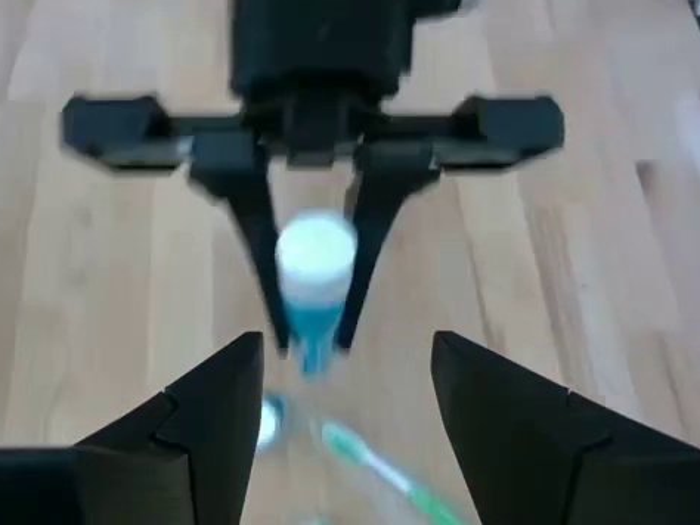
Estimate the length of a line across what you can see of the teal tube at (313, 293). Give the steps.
True size ~ 2.1 cm
Edge pixels: (279, 288), (346, 298)
Apparent size = sqrt((346 - 279)**2 + (298 - 288)**2) = 68 px
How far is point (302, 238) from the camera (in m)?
0.132
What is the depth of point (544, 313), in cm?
32.9
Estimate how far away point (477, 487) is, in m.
0.085
